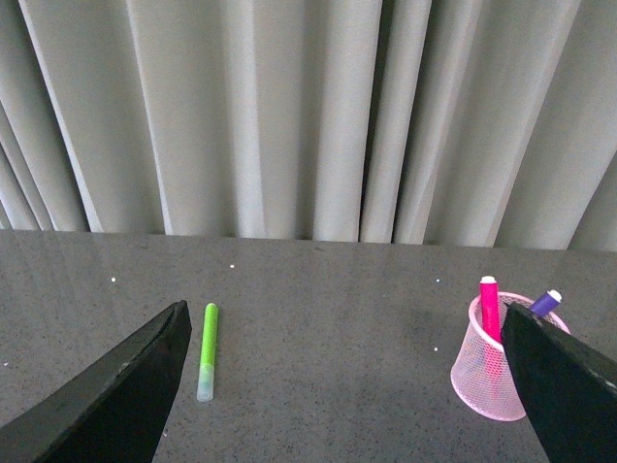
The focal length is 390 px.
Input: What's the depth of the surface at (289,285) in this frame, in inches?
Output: 21.8 in, roughly.
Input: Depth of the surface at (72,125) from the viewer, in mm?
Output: The camera is 543 mm from the surface at (72,125).
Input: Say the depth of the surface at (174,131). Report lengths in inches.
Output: It's roughly 22.2 in from the lens.
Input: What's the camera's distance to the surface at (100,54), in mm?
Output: It's 527 mm away.
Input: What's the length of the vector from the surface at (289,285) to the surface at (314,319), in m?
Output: The distance is about 0.077 m.
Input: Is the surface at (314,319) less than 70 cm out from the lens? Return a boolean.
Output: true
